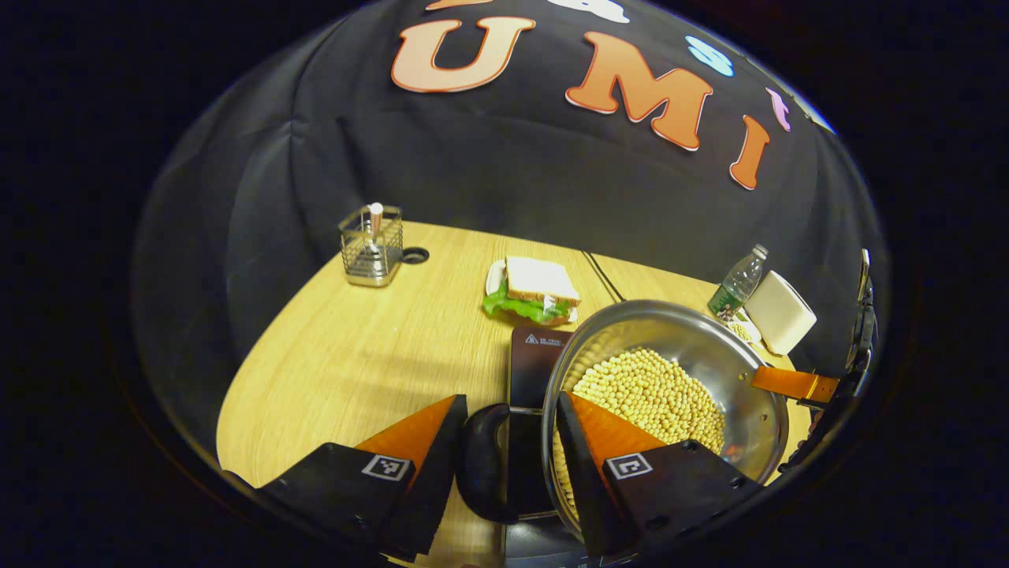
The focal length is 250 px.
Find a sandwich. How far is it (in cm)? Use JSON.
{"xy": [530, 289], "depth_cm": 36.0}
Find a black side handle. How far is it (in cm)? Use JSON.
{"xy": [478, 472], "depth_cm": 8.3}
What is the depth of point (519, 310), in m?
0.330
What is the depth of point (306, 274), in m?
0.523
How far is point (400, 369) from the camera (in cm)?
25.5
